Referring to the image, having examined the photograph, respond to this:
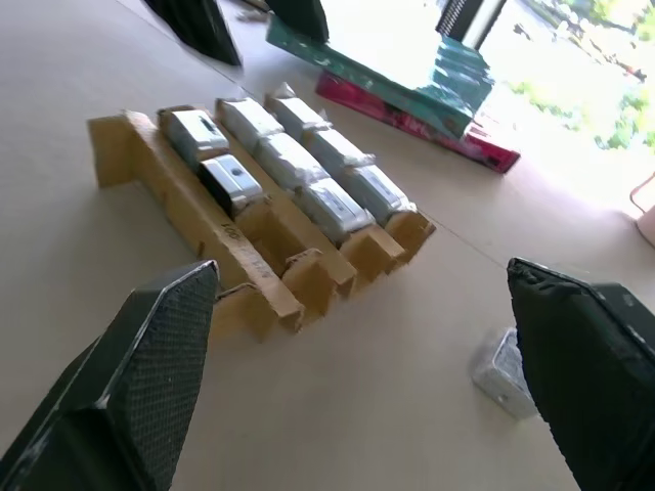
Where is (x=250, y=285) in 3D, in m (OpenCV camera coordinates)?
(-0.037, 0.021, 0.205)

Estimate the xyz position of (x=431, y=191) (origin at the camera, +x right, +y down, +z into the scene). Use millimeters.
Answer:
(104, -52, 390)

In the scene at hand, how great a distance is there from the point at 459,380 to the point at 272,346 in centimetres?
12.3

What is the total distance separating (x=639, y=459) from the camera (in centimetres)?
6.1

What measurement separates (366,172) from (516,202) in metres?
0.221

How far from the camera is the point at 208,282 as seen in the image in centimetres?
9.7

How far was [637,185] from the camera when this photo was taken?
54.4cm

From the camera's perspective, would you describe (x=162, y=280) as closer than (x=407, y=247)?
Yes

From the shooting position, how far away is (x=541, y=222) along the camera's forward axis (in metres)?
0.417

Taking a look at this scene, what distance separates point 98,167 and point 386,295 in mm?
208

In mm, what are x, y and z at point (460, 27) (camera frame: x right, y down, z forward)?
(257, -410, 752)

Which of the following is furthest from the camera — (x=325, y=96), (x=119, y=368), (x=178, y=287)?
(x=325, y=96)

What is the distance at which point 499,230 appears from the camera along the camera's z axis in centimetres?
38.4

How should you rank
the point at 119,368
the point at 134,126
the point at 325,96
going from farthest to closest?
1. the point at 325,96
2. the point at 134,126
3. the point at 119,368

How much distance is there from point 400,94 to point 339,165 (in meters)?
0.156

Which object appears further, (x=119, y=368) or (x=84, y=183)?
(x=84, y=183)

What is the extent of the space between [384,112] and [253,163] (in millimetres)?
205

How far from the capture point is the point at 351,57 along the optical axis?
404mm

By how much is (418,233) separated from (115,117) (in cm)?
21.2

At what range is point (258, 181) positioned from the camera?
26.8cm

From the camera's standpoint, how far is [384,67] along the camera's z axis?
408mm

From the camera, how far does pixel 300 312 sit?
21.9 centimetres

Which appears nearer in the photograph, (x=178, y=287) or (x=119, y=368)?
(x=119, y=368)
